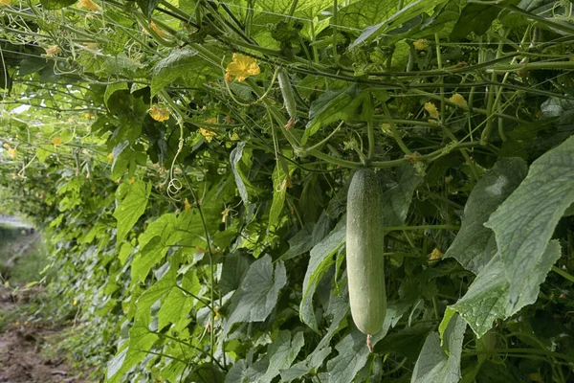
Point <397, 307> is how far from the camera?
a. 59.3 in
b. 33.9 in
a

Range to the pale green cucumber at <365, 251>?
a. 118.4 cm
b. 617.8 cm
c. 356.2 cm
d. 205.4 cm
a

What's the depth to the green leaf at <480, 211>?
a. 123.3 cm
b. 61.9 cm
a

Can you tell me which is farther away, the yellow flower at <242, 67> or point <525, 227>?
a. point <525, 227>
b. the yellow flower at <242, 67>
b

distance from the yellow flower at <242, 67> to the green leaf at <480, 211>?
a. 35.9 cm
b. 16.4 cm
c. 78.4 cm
a

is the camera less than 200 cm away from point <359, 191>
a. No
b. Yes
b

